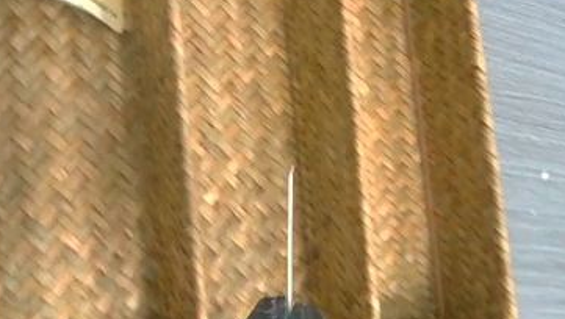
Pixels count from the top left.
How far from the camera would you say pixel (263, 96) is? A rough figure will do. The camera is 37 cm from pixel (263, 96).
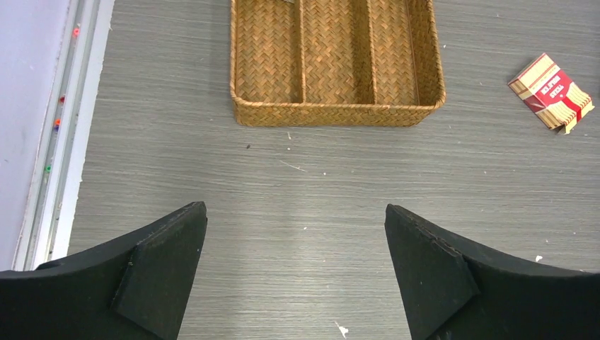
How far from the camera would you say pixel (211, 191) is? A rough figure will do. The camera is 37 cm from pixel (211, 191).
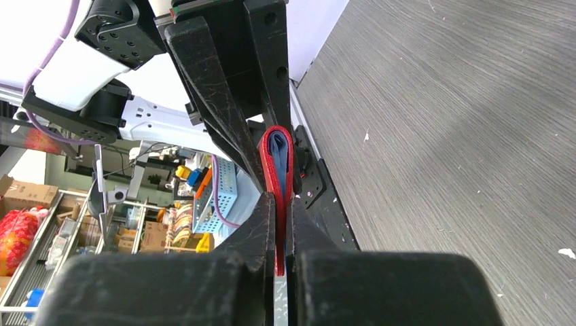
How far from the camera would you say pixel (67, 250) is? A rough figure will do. The camera is 343 cm from pixel (67, 250).
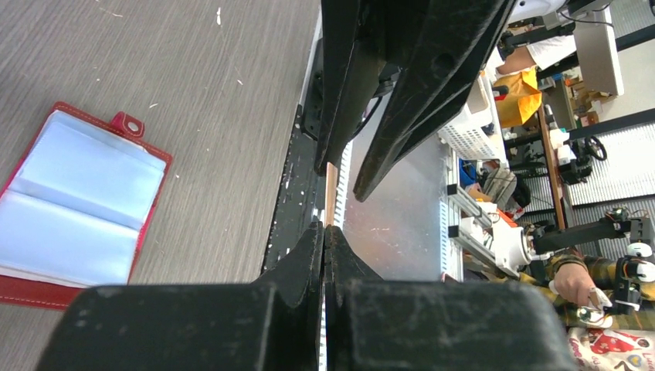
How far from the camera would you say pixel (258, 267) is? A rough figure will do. The camera is 40 cm from pixel (258, 267).
